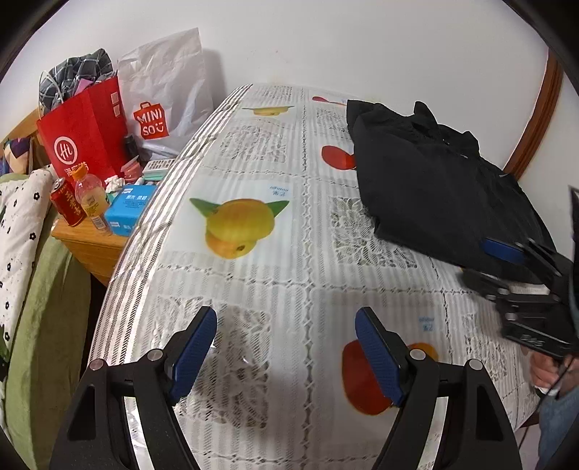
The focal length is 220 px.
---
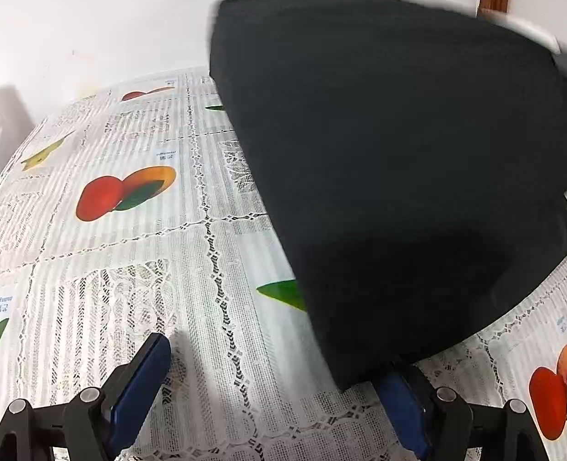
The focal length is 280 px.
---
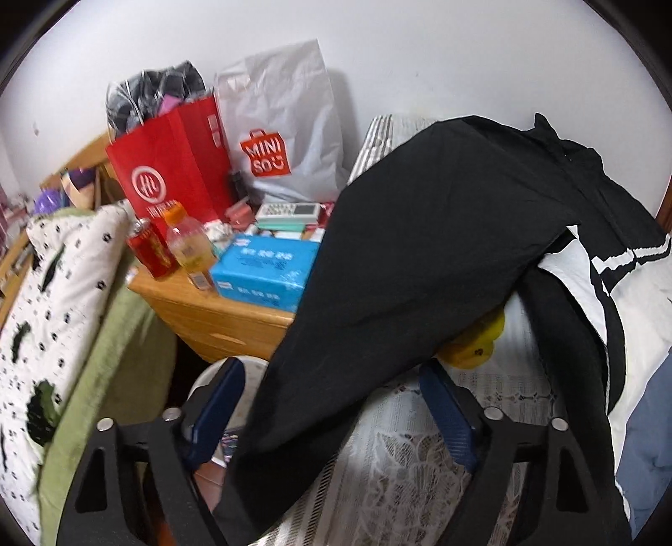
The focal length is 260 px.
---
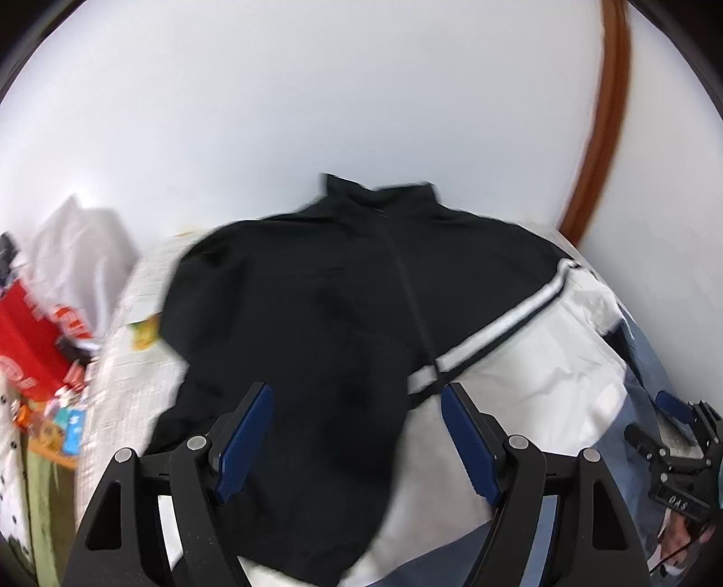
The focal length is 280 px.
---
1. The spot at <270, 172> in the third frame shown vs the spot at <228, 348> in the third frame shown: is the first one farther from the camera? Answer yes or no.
No.
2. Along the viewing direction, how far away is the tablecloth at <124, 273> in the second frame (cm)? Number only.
13.2
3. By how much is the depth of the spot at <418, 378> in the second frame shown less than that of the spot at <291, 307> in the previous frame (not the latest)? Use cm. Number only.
26.4
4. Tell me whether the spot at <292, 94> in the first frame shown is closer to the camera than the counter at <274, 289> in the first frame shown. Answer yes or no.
No.
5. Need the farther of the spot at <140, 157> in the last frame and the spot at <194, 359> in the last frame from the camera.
spot at <140, 157> in the last frame
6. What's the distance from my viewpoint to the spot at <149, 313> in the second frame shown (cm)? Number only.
11.7
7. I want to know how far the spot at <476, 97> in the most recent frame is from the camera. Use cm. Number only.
33.2
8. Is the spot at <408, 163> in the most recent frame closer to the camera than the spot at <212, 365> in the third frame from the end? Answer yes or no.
No.
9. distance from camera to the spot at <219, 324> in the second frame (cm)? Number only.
11.7
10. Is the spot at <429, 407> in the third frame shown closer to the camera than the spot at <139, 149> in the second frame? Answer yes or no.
Yes.
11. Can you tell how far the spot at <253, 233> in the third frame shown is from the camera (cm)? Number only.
45.2
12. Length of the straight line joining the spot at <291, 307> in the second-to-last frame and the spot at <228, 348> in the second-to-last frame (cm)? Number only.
26.6
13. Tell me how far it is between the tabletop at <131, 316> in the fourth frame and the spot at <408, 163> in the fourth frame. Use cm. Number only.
47.9
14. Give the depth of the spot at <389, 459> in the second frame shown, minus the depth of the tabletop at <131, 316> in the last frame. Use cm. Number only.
-20.0
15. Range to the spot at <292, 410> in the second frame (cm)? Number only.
9.2
